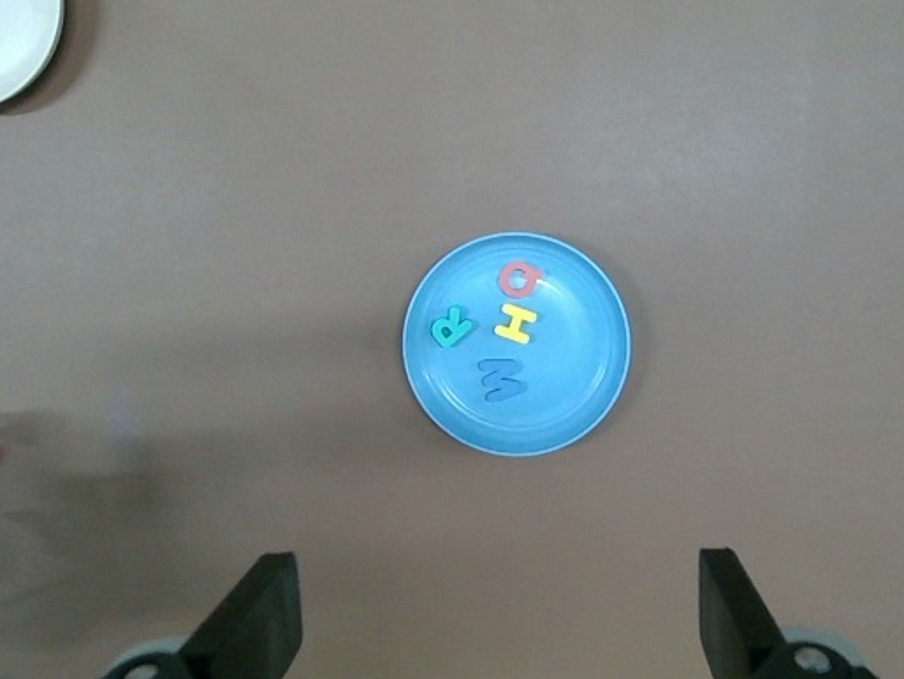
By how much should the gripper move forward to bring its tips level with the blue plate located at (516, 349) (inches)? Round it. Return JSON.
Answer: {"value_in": 18}
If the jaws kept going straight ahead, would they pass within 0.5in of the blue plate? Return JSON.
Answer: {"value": false}
